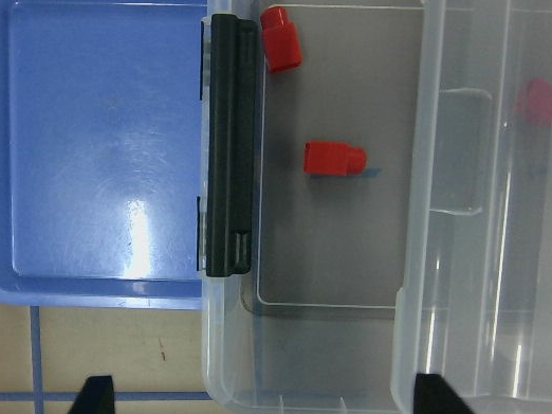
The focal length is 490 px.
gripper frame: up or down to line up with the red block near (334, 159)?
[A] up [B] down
A
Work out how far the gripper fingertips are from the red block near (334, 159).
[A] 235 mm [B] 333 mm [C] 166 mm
B
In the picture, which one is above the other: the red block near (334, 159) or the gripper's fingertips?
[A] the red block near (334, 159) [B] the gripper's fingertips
A
